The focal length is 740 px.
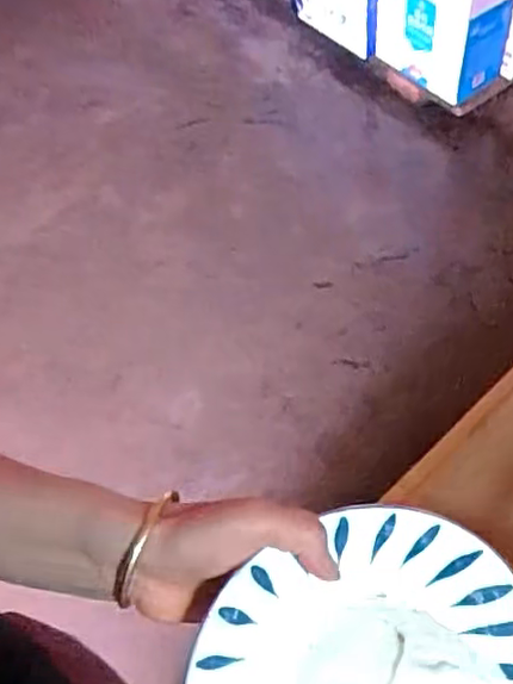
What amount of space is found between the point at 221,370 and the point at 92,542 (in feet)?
4.723

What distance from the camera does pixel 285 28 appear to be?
8.154 ft

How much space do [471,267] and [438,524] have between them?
4.952 feet

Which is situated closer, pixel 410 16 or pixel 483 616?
pixel 483 616

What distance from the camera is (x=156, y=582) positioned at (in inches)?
14.24

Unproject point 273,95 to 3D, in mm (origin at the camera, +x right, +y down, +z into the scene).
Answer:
(62, -757, 2388)

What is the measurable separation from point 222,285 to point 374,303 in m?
0.408

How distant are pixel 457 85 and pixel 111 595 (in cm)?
197.1

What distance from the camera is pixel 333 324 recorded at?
180.1cm

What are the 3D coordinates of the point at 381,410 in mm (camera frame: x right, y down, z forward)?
(288, 160, 1675)

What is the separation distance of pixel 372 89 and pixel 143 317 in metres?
0.985

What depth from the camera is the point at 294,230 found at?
2056 mm

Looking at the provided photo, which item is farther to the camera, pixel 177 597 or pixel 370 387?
pixel 370 387

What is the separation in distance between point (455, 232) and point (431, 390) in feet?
1.682

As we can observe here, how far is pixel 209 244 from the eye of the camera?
2070 millimetres

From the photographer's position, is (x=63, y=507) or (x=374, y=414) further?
(x=374, y=414)

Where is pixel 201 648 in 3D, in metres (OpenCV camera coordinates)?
(-0.027, 0.151, 0.354)

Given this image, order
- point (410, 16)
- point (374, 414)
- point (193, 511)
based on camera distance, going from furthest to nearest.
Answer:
point (410, 16)
point (374, 414)
point (193, 511)

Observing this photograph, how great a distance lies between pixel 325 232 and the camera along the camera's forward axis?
6.750 feet

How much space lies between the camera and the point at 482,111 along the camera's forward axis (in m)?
2.134

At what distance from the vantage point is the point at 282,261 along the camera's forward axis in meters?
1.985

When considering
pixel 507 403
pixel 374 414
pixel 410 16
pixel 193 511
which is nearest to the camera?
pixel 193 511

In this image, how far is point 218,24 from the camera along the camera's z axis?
8.889 ft
